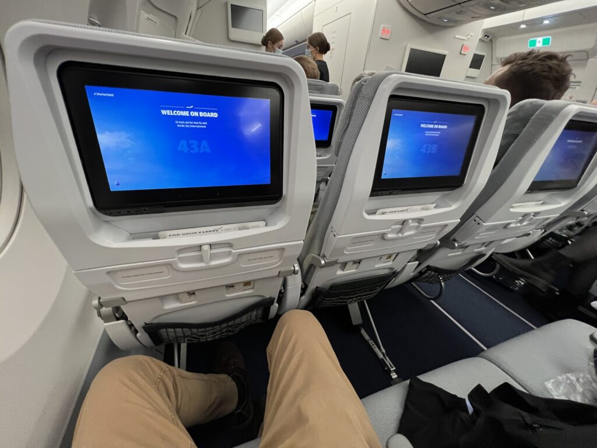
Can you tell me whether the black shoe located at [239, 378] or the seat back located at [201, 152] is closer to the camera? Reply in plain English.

Between the black shoe located at [239, 378] and the seat back located at [201, 152], the lens is nearest to the seat back.

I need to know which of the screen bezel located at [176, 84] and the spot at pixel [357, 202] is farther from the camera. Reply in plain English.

When the screen bezel located at [176, 84] and the spot at pixel [357, 202] are compared by camera distance, the farther is the spot at pixel [357, 202].

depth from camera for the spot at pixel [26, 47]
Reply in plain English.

The spot at pixel [26, 47] sits 288 millimetres from the camera.

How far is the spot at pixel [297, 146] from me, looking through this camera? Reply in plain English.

The camera is separated from the spot at pixel [297, 146] by 415 millimetres.

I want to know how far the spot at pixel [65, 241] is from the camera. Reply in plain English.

The distance from the camera to the spot at pixel [65, 241] is 360 millimetres.

